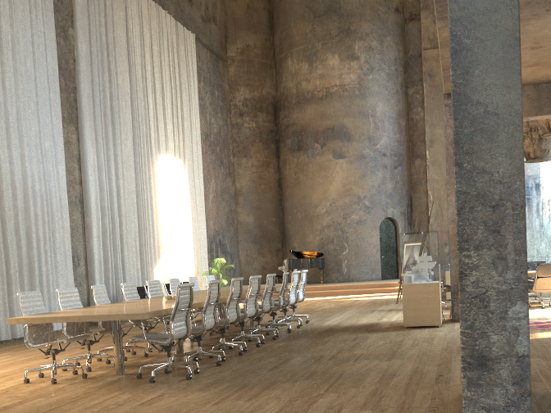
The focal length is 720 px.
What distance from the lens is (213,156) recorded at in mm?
25603

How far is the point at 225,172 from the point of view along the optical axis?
26.8 metres

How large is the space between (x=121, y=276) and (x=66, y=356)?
23.7 feet

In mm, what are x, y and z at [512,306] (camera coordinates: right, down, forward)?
(1589, 673, 4826)

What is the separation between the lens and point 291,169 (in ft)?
91.2

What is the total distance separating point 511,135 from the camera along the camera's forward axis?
16.1 ft

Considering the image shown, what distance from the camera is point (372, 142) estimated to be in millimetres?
26728

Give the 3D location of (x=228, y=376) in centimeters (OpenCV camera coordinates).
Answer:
(-50, 181, 753)

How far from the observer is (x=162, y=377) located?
25.3ft

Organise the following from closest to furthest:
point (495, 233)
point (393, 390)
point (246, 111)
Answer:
point (495, 233) < point (393, 390) < point (246, 111)

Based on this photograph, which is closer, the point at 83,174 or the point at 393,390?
the point at 393,390

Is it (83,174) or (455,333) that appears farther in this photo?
(83,174)

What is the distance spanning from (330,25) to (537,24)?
60.2 feet

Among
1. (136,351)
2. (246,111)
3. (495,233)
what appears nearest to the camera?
(495,233)

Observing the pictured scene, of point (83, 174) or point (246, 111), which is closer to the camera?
point (83, 174)

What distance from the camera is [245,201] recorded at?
91.4ft

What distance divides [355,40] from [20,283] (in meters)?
17.1

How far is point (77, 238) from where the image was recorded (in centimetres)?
1595

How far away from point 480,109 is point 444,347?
471 centimetres

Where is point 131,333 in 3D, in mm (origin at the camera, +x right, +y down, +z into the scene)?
(-2736, 2406, 13437)

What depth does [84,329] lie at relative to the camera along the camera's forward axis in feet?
29.6

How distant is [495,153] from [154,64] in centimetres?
1690

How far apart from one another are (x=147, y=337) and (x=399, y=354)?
10.0 ft
